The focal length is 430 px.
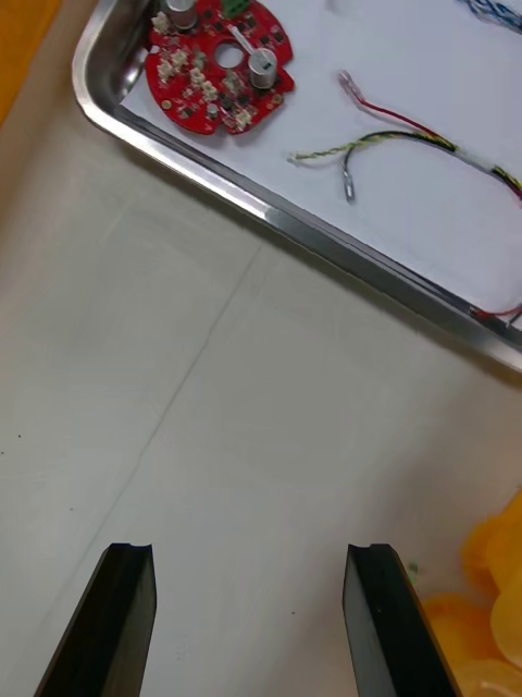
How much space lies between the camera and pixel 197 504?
0.289 m

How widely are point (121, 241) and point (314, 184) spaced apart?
13.3 centimetres

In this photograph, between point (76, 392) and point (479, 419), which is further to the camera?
point (76, 392)

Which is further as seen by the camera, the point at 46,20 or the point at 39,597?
the point at 39,597

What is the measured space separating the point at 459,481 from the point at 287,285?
16.3 cm

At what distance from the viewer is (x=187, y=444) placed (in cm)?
28.7

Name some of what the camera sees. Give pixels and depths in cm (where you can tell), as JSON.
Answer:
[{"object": "cable", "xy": [444, 143]}, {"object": "board", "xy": [219, 59], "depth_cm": 27.1}]

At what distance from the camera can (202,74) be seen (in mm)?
266

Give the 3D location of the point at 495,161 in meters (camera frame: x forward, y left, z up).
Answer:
(0.253, -0.145, 0.111)

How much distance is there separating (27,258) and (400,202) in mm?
251

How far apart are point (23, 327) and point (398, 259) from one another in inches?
10.09

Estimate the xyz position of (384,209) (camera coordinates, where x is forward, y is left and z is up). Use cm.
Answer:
(26.4, -8.2, 8.5)

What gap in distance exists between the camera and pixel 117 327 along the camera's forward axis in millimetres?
290

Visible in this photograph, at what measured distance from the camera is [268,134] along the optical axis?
0.892 feet

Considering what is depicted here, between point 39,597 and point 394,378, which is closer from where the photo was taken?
point 394,378

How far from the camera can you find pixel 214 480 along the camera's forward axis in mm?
286

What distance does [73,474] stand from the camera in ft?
0.984

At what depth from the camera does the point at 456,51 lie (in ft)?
0.829
